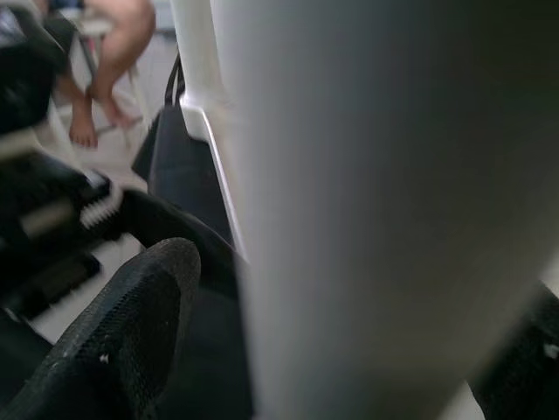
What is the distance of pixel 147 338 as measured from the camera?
64 mm

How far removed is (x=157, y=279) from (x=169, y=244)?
0.030m

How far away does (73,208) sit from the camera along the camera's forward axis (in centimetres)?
14.1

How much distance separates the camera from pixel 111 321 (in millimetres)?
66

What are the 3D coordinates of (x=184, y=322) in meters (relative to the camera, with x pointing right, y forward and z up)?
(-0.021, 0.078, -0.026)

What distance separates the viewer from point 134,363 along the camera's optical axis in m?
0.060

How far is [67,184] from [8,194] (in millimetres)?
19

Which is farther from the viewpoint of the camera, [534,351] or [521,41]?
[521,41]

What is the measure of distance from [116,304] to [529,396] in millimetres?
79

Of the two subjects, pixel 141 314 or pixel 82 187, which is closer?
pixel 141 314

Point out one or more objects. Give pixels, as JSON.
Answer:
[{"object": "leg", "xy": [376, 220]}]

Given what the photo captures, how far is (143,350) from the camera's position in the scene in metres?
0.063

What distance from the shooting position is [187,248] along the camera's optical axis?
104mm

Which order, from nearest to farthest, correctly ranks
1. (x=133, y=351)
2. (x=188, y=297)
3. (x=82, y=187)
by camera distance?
(x=133, y=351) → (x=188, y=297) → (x=82, y=187)

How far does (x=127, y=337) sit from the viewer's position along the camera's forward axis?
0.199ft

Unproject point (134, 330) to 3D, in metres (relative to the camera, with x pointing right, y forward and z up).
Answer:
(-0.026, 0.062, -0.022)

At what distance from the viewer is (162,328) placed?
0.068 m
